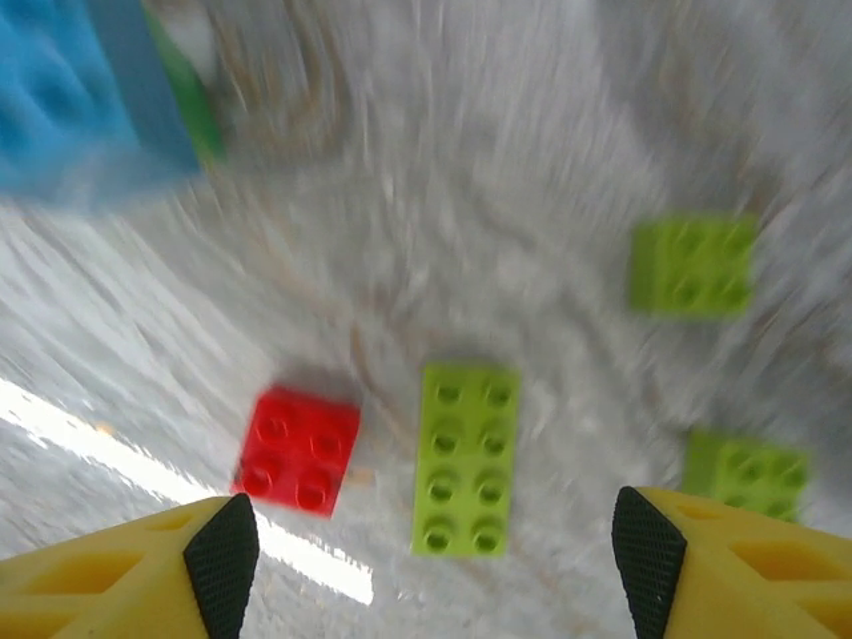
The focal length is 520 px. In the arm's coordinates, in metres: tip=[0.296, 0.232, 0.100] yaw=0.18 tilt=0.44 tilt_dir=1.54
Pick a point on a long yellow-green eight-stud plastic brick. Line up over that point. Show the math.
Long yellow-green eight-stud plastic brick: pixel (466, 461)
Going straight down, the gripper lands at: (407, 422)
Error right in the image ~ 0.018 m
Error up in the image ~ -0.011 m
Image right, in the arm's axes = (cos(yaw), sin(yaw)) = (cos(0.18), sin(0.18)) = (0.984, 0.179)
Image up, in the arm's axes = (-sin(yaw), cos(yaw)) = (-0.179, 0.984)
Move = error right * image right + error up * image up = 0.018 * (0.984, 0.179) + (-0.011) * (-0.179, 0.984) = (0.020, -0.008) m
Target = tip + move = (0.296, 0.232) + (0.020, -0.008) = (0.316, 0.224) m
Length of the move = sqrt(0.020**2 + (-0.008)**2) = 0.022 m
Lined up before the move (within 0.02 m)? 0.022 >= 0.02, so no
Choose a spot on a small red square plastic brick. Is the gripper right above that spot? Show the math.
Small red square plastic brick: pixel (297, 450)
Going straight down, the gripper lands at: (407, 422)
Error right in the image ~ -0.034 m
Error up in the image ~ -0.003 m
Image right, in the arm's axes = (cos(yaw), sin(yaw)) = (cos(0.18), sin(0.18)) = (0.984, 0.179)
Image up, in the arm's axes = (-sin(yaw), cos(yaw)) = (-0.179, 0.984)
Move = error right * image right + error up * image up = -0.034 * (0.984, 0.179) + (-0.003) * (-0.179, 0.984) = (-0.033, -0.009) m
Target = tip + move = (0.296, 0.232) + (-0.033, -0.009) = (0.263, 0.223) m
Length of the move = sqrt((-0.033)**2 + (-0.009)**2) = 0.034 m
Lined up (within 0.02 m)? 0.034 >= 0.02, so no
